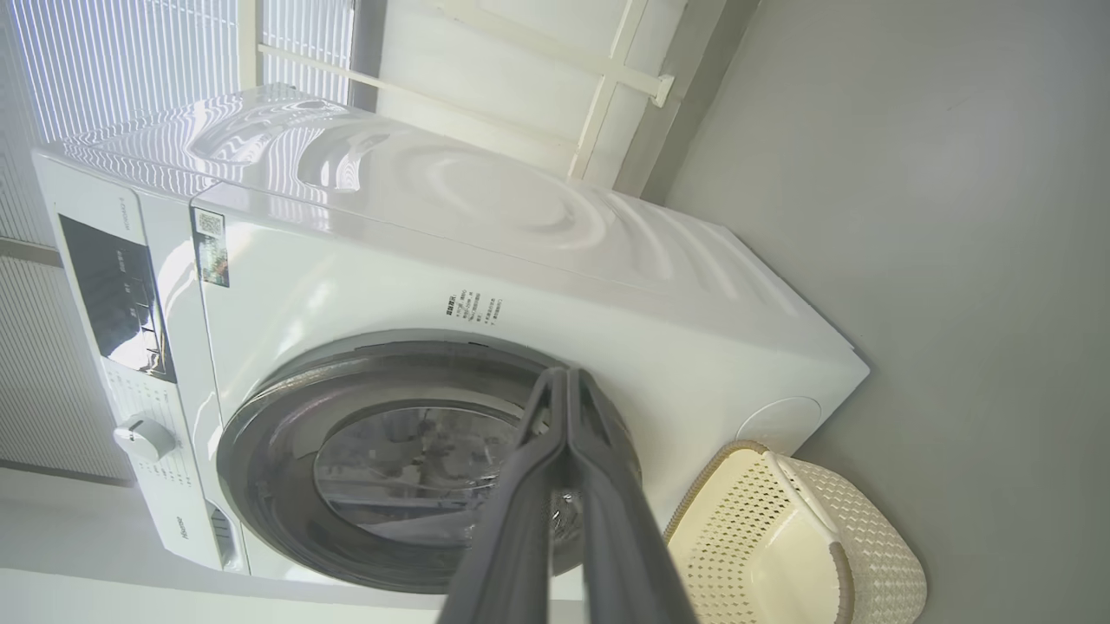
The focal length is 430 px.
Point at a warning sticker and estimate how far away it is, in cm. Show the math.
Position in the image: (472, 306)
Endpoints: (448, 300), (500, 313)
Apparent size = √((500 - 448)² + (313 - 300)²) = 54 px
True size ≈ 4.6 cm
Distance = focal length × true size / apparent size = 430 × 4.6 / 54 = 36.6 cm
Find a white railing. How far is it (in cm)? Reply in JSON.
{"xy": [564, 55], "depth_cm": 96.2}
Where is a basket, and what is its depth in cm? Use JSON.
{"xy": [792, 555], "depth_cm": 52.9}
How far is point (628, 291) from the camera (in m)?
0.418
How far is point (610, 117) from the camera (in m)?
1.099
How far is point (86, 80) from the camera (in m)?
0.970
